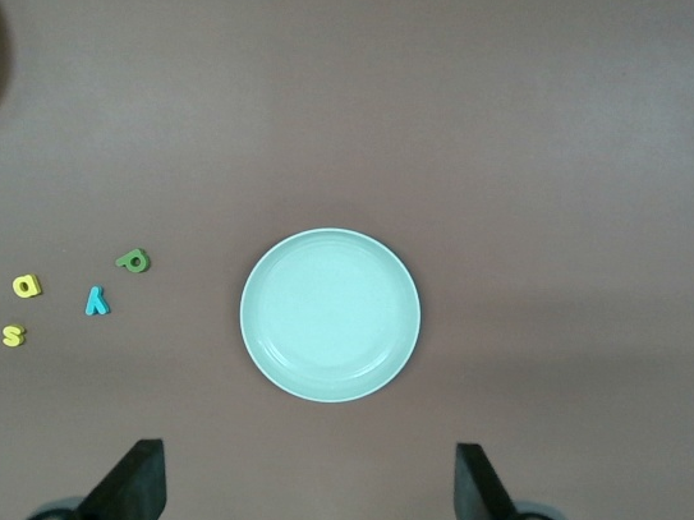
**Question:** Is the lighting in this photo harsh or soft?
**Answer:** The lighting is soft and fairly dim, with only faint shadows.

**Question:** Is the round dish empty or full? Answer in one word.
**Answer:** Empty

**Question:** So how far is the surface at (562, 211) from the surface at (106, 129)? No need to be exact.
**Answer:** 51 cm

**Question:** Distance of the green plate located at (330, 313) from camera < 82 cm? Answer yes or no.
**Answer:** yes

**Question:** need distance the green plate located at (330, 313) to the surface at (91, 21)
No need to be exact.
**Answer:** 40 cm

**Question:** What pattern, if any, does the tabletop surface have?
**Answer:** None, it's plain

